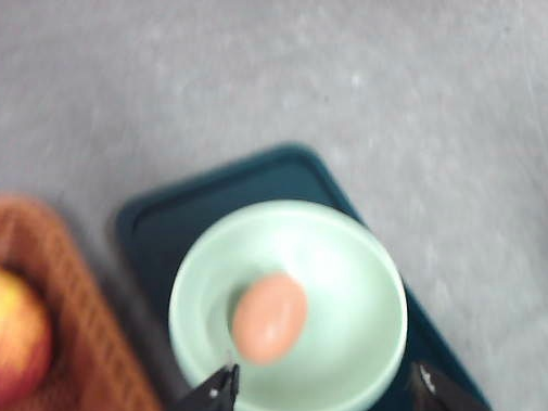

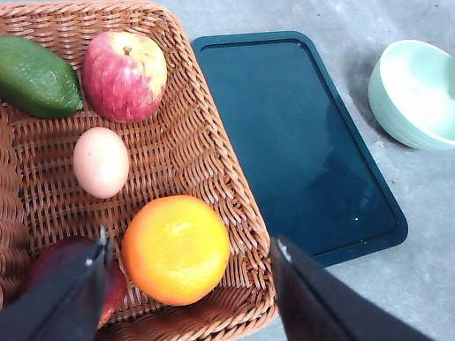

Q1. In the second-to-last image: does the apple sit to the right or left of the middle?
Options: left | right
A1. left

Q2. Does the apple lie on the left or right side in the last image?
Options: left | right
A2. left

